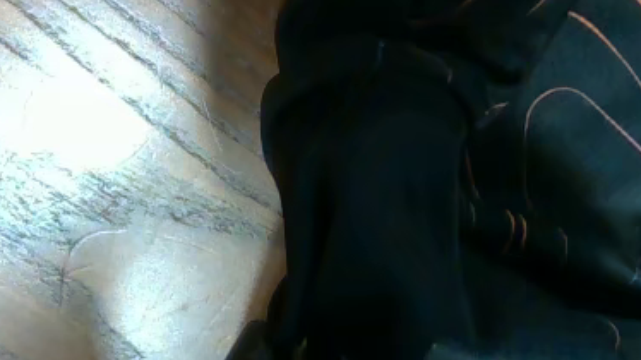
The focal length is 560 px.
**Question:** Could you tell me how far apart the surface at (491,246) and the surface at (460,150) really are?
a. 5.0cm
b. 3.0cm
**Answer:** b.

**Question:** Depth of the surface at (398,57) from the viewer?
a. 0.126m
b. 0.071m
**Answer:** a.

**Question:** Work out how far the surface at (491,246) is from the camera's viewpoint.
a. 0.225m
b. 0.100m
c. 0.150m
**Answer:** c.

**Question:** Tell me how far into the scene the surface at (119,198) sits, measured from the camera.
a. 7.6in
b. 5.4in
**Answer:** b.

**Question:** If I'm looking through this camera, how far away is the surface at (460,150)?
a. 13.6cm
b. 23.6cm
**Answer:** a.

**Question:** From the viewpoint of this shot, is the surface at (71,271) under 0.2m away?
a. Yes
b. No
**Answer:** a.

